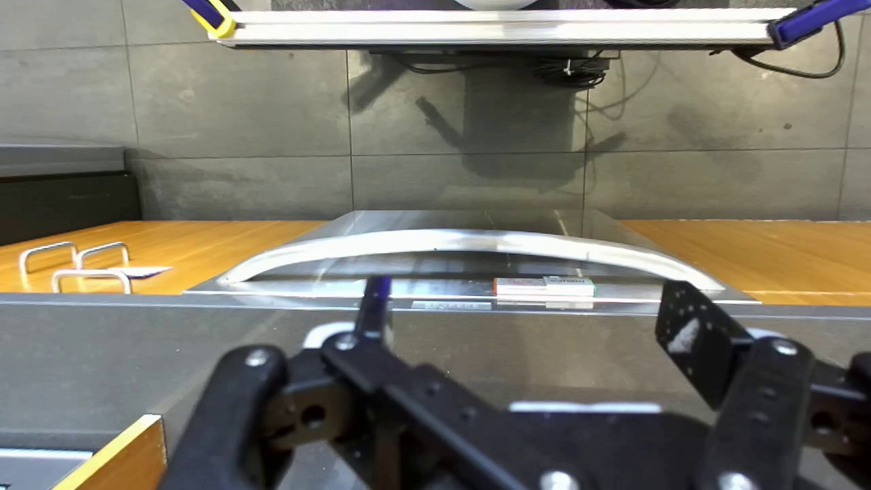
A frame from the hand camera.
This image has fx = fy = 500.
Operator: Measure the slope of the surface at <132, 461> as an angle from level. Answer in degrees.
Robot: 86°
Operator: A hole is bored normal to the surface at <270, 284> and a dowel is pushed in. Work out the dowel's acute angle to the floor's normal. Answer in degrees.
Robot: 83°
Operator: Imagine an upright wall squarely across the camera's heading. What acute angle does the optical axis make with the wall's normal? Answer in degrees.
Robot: 78°
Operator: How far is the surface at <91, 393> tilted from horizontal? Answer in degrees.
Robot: 0°
